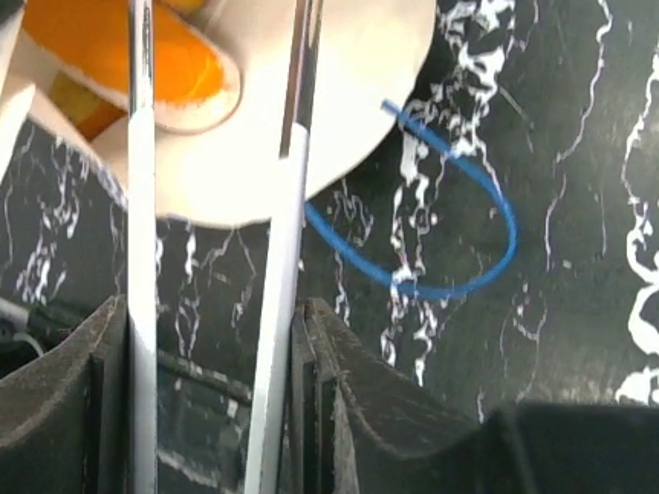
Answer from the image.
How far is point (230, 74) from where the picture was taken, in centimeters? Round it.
I'd say 45 cm.

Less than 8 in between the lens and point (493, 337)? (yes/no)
No

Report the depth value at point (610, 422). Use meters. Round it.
That's 0.04 m.

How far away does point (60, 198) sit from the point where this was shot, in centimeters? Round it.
57 cm from the camera.

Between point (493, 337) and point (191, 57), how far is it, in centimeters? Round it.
~26 cm

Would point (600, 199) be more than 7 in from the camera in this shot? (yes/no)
Yes

